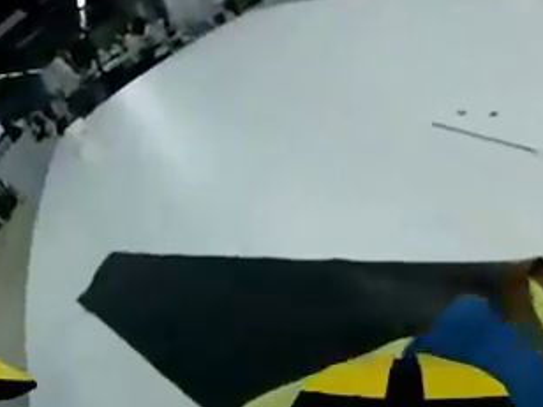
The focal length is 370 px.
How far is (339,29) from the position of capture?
0.790 meters

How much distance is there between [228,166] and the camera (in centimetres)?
48.8

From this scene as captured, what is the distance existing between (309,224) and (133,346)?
0.208 m

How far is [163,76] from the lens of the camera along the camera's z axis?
51.21 inches

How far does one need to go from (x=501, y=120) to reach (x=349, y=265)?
0.703ft

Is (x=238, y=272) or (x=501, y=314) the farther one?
(x=238, y=272)

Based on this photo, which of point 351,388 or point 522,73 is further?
point 522,73

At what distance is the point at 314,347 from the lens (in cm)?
23.3

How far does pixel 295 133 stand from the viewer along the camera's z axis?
47.7cm

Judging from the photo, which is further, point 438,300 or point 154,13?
point 154,13

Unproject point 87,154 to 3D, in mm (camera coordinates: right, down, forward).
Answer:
(-537, -125, 969)

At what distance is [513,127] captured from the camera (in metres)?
0.295

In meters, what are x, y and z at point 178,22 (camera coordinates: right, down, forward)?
(-1.443, -2.402, 4.662)

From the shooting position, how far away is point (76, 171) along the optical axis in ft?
2.901

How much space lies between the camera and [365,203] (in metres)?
0.318

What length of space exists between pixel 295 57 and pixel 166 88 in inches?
20.05

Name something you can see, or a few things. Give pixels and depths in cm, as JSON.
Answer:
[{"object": "template", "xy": [290, 312], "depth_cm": 26.8}]
